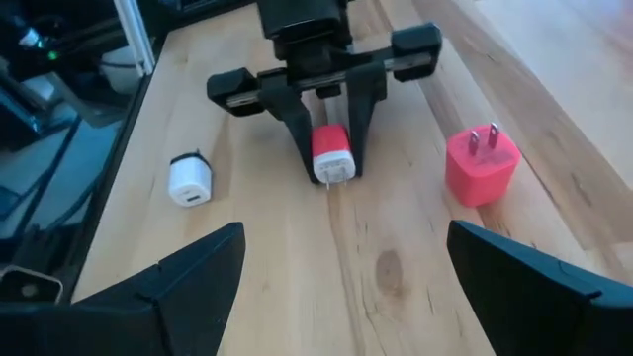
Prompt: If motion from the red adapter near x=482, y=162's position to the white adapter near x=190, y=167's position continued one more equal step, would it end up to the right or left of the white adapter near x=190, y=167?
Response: left

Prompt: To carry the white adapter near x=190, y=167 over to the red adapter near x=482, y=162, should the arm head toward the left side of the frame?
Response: no

